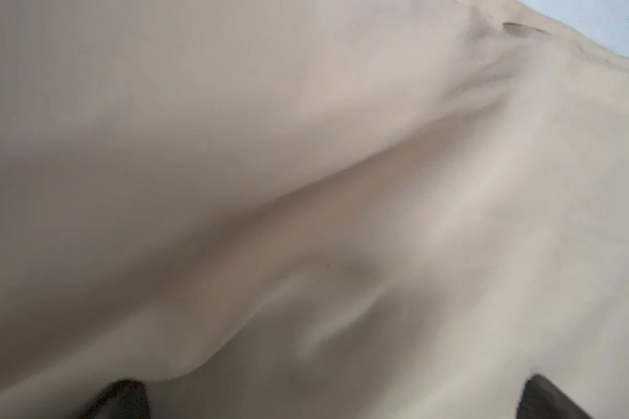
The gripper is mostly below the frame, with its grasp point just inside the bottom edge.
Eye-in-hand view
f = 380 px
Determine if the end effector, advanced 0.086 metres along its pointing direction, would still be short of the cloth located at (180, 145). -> nope
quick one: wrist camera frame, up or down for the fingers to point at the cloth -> up
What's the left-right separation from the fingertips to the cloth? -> 0.043 metres to the left
